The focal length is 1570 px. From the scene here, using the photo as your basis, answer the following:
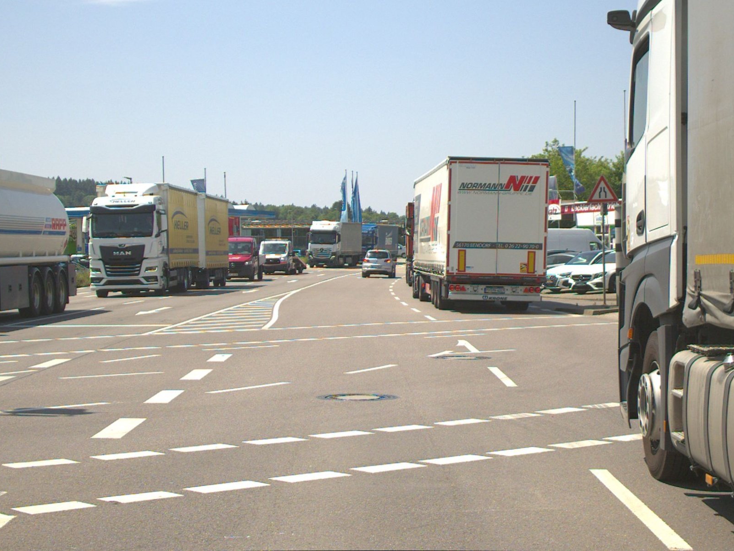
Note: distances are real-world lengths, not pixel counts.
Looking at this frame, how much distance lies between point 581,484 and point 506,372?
917 cm

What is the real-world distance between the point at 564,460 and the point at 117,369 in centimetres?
995

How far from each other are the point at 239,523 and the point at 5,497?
1693 mm

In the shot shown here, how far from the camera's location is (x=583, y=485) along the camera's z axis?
1028 cm

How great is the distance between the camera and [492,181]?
128ft

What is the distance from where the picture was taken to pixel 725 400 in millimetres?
8350

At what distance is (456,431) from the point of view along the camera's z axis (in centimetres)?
1327

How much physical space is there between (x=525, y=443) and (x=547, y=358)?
9.40m

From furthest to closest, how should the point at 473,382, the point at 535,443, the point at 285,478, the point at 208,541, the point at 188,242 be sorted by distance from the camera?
the point at 188,242 → the point at 473,382 → the point at 535,443 → the point at 285,478 → the point at 208,541

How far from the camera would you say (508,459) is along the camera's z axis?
1157 cm

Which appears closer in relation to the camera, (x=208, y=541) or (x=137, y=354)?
(x=208, y=541)

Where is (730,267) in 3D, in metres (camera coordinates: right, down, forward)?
(1.84, -0.04, 7.96)

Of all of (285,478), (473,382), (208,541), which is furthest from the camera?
(473,382)

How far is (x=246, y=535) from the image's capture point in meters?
8.51

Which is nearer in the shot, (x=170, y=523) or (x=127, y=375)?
(x=170, y=523)

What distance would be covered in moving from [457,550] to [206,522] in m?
1.54

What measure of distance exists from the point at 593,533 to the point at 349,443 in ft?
13.6

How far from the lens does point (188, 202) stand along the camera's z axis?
191ft

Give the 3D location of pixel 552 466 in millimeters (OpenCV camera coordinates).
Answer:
(1299, 1329, 11012)

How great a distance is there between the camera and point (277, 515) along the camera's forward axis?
354 inches

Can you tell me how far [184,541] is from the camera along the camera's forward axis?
824 centimetres

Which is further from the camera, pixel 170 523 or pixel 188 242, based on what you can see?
pixel 188 242

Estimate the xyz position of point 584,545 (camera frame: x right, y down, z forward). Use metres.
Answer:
(1.13, 1.39, 8.13)
